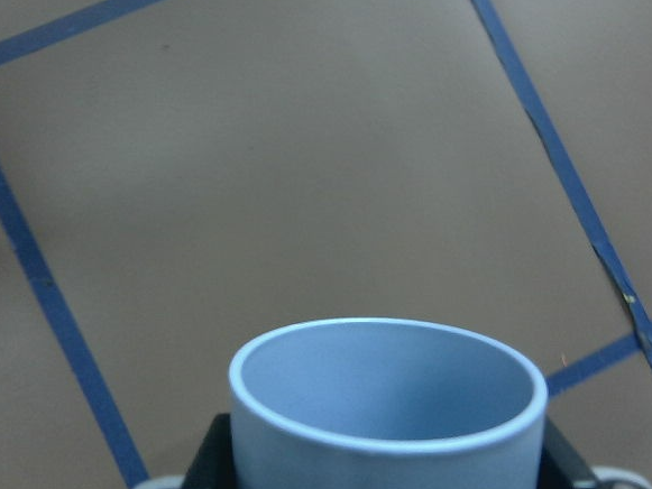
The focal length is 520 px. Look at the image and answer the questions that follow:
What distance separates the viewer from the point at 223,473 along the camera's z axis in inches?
5.08

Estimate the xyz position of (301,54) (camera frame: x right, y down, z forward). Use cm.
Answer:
(-1.2, -8.9, 24.3)

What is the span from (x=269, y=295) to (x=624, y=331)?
173 mm

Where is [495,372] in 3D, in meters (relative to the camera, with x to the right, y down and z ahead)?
(0.054, 0.041, 0.165)

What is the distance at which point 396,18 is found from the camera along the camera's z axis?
0.818 feet

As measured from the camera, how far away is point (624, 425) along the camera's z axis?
0.25 metres

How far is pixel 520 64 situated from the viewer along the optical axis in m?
0.25

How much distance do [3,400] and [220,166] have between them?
13.5 cm

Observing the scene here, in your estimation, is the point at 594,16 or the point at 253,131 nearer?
the point at 253,131

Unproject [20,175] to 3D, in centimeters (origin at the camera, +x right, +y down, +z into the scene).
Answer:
(-13.2, -3.0, 22.7)

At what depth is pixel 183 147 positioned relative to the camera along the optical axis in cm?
23.5

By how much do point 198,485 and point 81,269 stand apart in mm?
144

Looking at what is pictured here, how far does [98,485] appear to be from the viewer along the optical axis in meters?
0.22

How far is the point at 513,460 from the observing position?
0.375 ft

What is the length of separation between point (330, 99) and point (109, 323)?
14.1 centimetres

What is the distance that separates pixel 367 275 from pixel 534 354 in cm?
8.9

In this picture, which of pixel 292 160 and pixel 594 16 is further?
pixel 594 16

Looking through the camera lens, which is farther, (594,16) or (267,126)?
(594,16)

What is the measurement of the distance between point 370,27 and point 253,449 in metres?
0.20

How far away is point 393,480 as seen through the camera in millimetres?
100

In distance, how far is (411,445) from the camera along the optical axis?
0.10 meters
